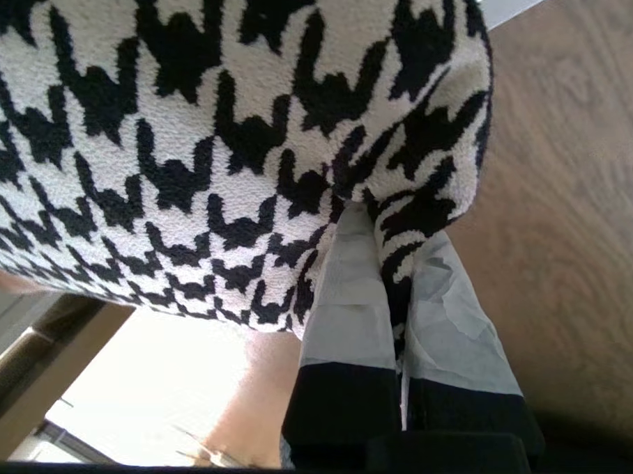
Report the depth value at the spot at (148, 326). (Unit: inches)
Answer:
35 in
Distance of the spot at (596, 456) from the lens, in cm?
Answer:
48 cm
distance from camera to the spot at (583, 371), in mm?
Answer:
426 mm
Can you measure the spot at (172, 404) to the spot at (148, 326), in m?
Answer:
0.49 m
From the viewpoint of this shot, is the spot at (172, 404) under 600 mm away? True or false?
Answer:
false
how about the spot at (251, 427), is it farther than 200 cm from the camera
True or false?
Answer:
false
